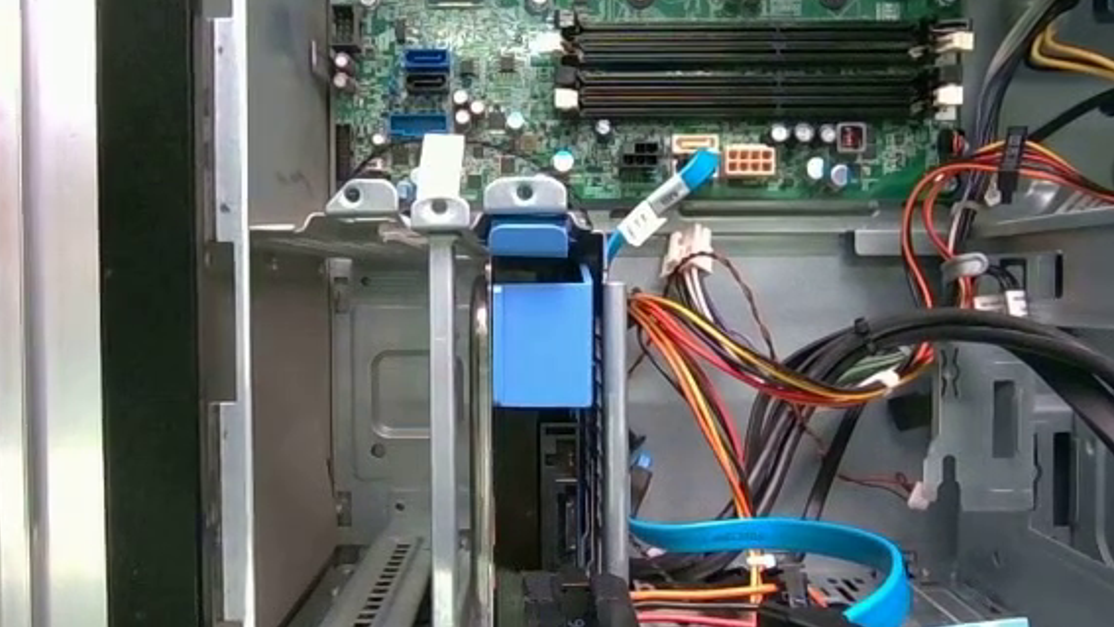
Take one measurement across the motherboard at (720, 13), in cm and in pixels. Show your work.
Real span ≈ 24.5 cm
Edges: (333, 13), (961, 13)
Apparent span = 961 - 333 = 628 px
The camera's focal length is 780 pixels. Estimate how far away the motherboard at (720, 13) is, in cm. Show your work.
Distance from the camera = focal length · real span / apparent span = 780 · 24.5 / 628 = 30.4 cm
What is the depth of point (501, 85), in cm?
30.4
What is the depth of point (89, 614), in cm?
32.9
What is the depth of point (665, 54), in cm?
29.7
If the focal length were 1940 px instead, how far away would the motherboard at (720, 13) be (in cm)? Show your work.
Distance from the camera = focal length · real span / apparent span = 1940 · 24.5 / 628 = 75.7 cm
